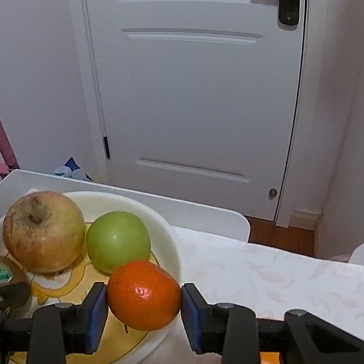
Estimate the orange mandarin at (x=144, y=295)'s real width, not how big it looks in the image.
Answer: 32 mm
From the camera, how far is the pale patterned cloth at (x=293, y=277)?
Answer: 268 mm
